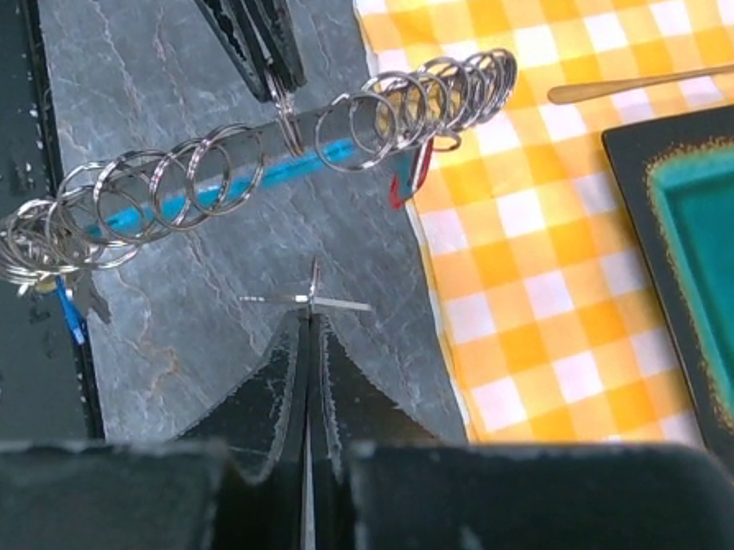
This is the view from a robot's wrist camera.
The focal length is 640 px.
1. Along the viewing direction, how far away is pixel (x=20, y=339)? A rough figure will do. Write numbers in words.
thirty-two centimetres
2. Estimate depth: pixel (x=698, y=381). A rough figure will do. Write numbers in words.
thirty-eight centimetres
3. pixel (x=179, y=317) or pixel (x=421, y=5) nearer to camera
pixel (x=179, y=317)
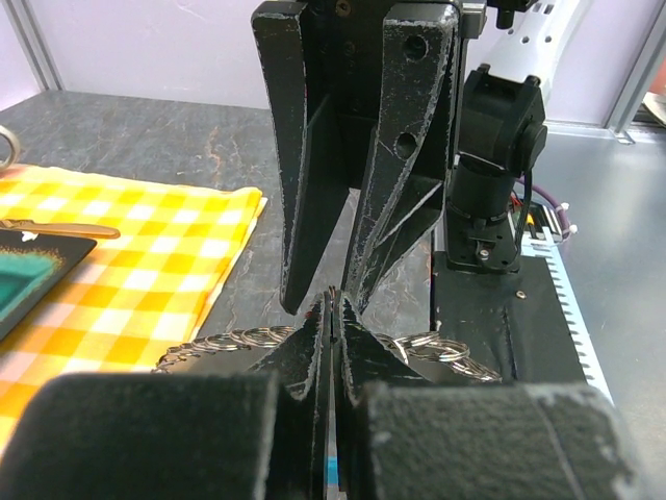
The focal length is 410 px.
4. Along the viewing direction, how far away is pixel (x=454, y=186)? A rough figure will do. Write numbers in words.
forty-four centimetres
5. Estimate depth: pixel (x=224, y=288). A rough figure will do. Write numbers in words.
thirty-seven centimetres
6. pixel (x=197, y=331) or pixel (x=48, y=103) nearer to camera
pixel (x=197, y=331)
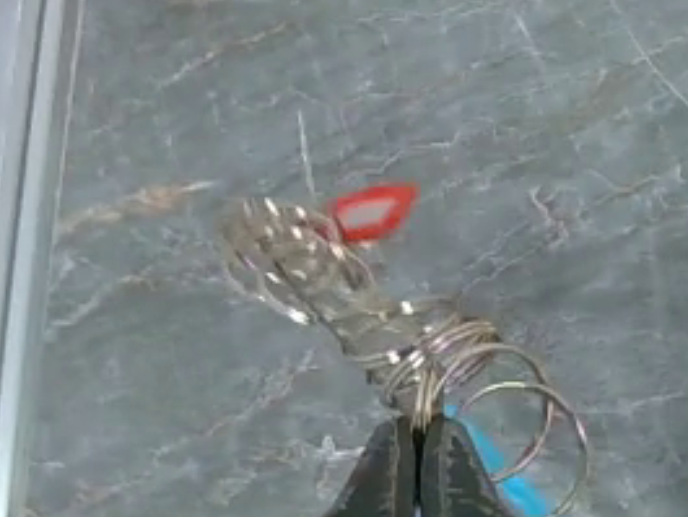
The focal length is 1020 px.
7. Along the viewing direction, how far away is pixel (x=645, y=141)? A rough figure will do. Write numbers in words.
thirty-four centimetres
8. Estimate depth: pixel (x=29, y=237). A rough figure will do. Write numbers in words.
forty-three centimetres
